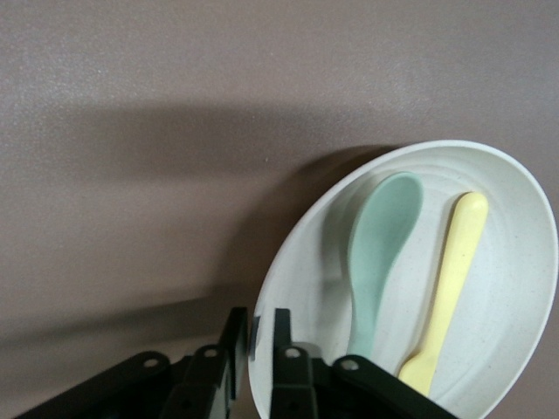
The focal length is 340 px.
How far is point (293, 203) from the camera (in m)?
0.17
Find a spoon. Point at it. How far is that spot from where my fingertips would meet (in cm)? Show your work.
Where the fingertips would meet: pixel (260, 341), depth ≈ 16.4 cm
Spoon: pixel (380, 250), depth ≈ 17.2 cm
Forward = object depth - fingertip depth = 17.2 - 16.4 = 0.8 cm
Right of the fingertips ≈ 6.0 cm
Down from the fingertips ≈ -4.4 cm
Distance = √(forward² + right² + down²) = √(0.8² + 6.0² + (-4.4)²) = 7.5 cm
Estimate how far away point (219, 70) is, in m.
0.15
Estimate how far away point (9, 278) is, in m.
0.14
